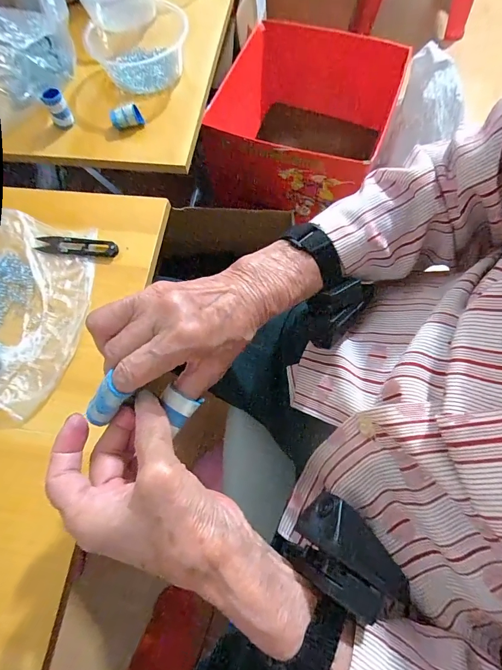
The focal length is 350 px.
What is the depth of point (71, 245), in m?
0.407
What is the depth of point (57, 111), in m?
0.461
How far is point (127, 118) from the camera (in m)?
0.465
